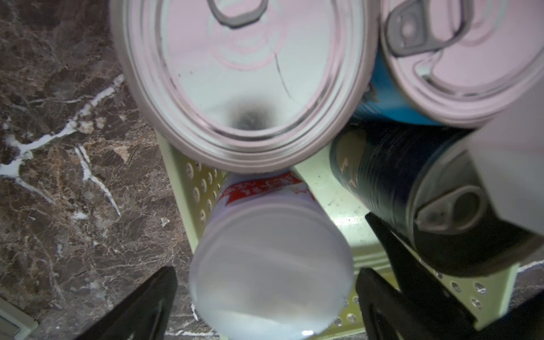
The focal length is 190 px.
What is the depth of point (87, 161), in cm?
17.7
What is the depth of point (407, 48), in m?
0.066
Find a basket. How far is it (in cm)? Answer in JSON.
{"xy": [344, 204], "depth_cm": 20.0}
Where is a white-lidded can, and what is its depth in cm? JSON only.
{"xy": [271, 274], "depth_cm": 7.0}
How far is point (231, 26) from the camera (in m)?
0.061
